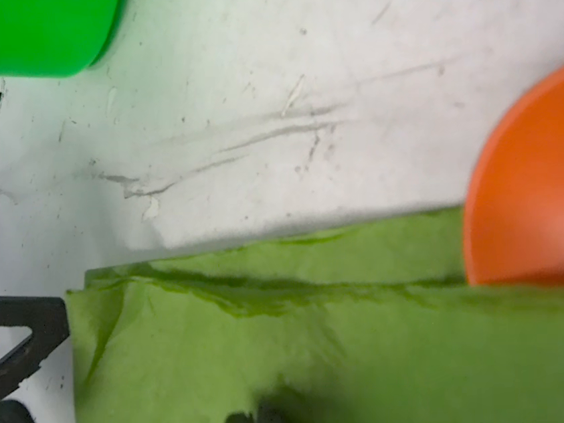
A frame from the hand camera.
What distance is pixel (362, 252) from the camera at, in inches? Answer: Close to 3.4 in.
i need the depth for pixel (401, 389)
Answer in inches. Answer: I'd estimate 3.1 in.
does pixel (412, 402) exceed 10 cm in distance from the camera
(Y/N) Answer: N.
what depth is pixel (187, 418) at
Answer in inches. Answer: It's roughly 4.7 in from the lens.
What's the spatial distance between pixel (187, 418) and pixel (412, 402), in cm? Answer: Just about 6.6 cm.
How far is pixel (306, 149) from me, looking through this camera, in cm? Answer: The depth is 10.1 cm.
